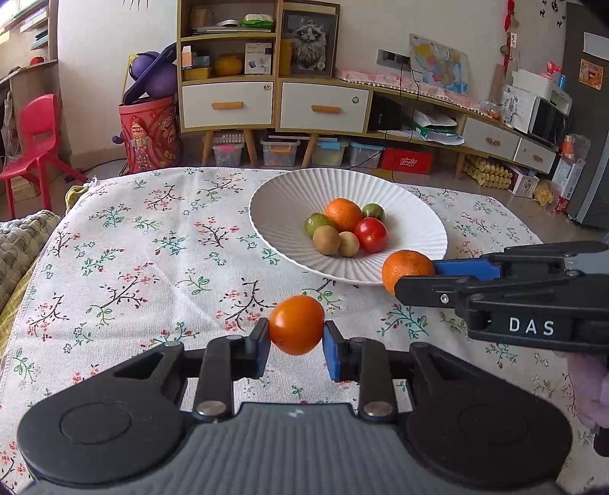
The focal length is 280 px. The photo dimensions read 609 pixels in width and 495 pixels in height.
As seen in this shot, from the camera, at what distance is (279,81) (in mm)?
946

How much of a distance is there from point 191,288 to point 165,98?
1.08 metres

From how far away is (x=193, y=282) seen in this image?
250mm

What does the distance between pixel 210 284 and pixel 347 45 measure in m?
1.38

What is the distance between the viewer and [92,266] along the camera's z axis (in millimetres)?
247

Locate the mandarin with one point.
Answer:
(406, 271)

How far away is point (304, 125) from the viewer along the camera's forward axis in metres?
1.09

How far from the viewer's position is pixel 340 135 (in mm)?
1215

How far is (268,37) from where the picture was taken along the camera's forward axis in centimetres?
85.0

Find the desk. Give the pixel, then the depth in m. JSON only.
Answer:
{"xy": [152, 244], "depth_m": 0.281}

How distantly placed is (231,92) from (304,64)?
1.388 ft

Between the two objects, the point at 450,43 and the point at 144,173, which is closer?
the point at 144,173

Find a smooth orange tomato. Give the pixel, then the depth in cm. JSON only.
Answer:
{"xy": [297, 324], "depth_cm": 14.5}

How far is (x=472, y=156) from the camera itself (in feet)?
4.55

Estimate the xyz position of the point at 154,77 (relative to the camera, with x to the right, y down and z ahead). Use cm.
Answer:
(-57.0, -74.0, 86.0)

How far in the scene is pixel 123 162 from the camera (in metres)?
1.22

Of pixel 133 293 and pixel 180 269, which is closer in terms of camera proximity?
pixel 133 293

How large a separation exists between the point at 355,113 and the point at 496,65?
114.3 centimetres

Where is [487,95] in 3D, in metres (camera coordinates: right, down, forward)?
(1.184, -1.027, 1.232)
